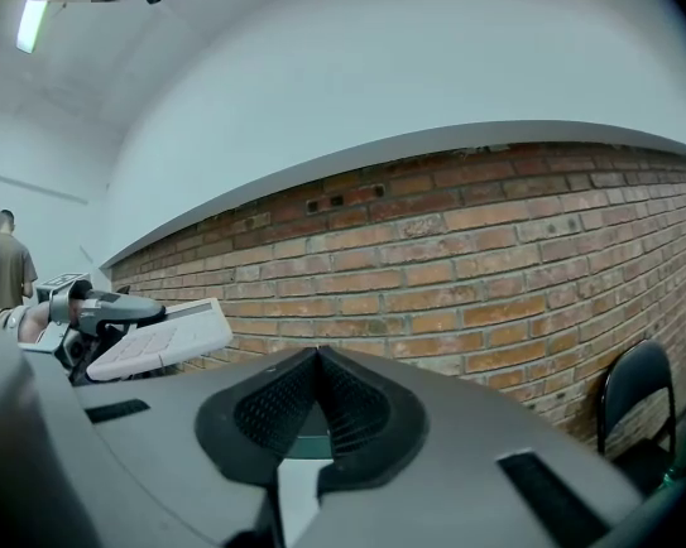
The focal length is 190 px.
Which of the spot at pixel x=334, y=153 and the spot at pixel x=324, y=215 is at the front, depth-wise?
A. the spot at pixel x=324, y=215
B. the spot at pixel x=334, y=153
B
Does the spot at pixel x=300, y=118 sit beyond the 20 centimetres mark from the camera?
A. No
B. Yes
B
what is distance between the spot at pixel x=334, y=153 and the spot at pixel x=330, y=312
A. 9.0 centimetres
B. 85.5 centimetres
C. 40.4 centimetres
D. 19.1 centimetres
C
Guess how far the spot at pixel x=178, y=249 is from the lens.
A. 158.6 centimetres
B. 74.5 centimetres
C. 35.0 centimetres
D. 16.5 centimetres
B
